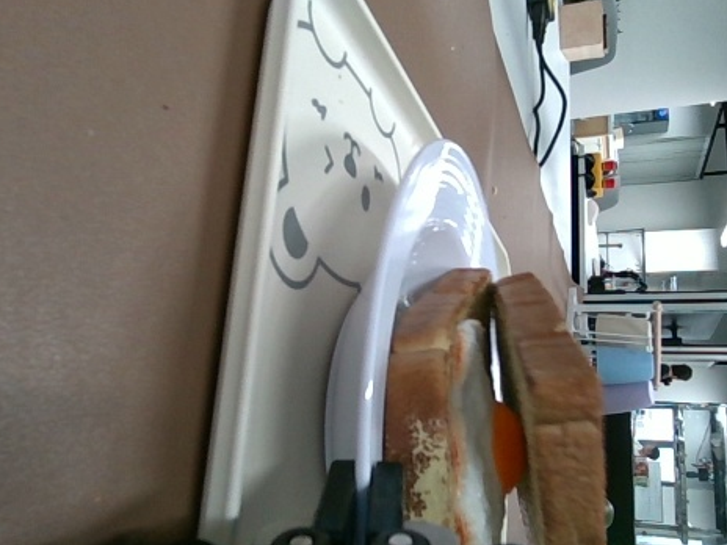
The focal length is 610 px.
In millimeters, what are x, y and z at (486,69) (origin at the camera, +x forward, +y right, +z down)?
(519, 106, -174)

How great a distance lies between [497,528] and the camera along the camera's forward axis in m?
0.20

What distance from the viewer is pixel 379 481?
147mm

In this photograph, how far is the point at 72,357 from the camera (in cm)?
12.4

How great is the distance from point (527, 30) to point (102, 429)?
83.7 centimetres

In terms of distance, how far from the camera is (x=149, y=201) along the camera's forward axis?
14.6cm

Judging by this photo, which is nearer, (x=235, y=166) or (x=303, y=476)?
(x=235, y=166)

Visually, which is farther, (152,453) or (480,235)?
(480,235)

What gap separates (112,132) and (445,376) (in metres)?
0.11

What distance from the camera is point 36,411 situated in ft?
0.38

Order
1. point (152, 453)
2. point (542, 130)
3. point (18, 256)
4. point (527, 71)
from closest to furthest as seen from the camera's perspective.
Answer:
point (18, 256) < point (152, 453) < point (527, 71) < point (542, 130)

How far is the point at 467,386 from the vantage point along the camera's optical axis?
196 mm

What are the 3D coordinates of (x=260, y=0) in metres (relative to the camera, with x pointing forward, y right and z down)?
(0.193, -0.032, -0.085)

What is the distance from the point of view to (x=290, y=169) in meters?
0.20

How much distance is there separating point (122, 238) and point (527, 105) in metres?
0.74

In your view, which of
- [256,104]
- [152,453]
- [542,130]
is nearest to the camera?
[152,453]

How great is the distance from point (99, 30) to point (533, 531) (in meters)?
0.18

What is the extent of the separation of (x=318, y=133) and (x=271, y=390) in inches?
3.67

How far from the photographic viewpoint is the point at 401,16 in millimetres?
318

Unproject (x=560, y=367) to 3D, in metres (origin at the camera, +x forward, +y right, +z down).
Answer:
(0.177, 0.059, 0.028)

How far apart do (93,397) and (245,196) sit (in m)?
0.07

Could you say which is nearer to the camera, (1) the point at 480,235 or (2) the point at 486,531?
(2) the point at 486,531

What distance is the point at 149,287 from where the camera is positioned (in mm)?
144
